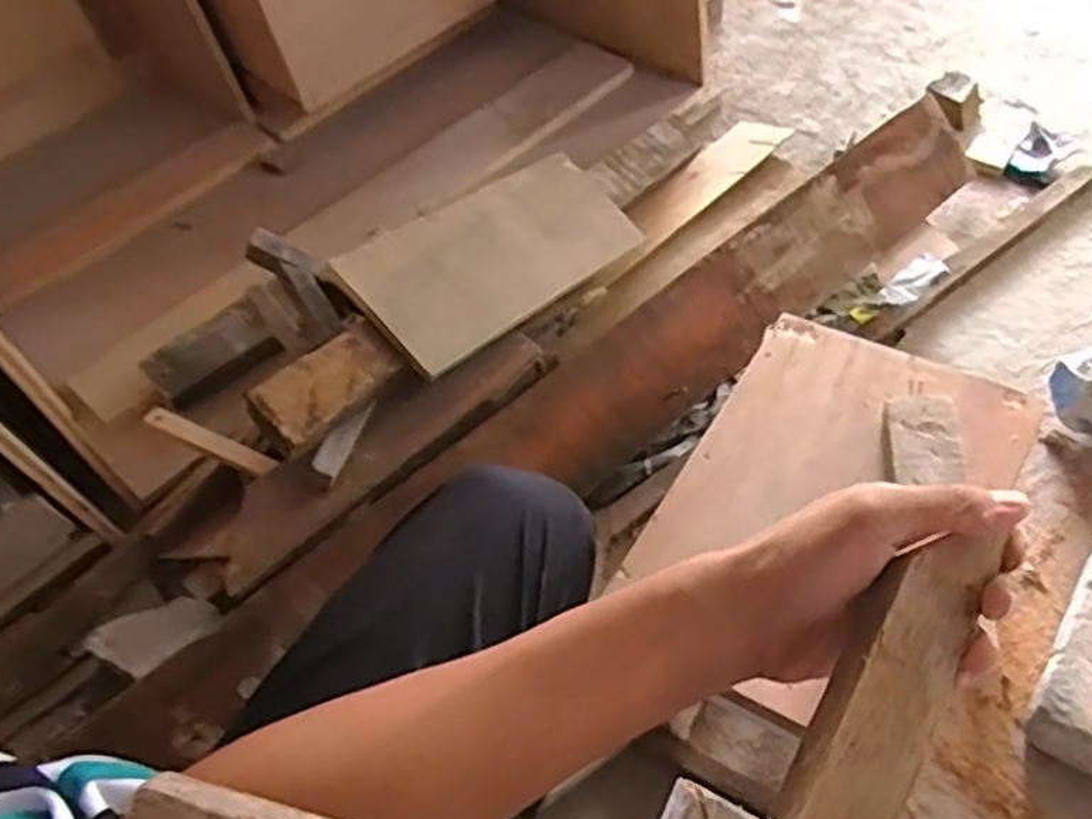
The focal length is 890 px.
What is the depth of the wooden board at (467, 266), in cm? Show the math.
Edge pixels: (373, 323), (598, 180)
Actual size ≈ 27.9 cm
Size in the image = √((598 − 373)² + (323 − 180)²) = 267 px
Depth = focal length × actual size / size in the image = 890 × 27.9 / 267 = 93.0 cm
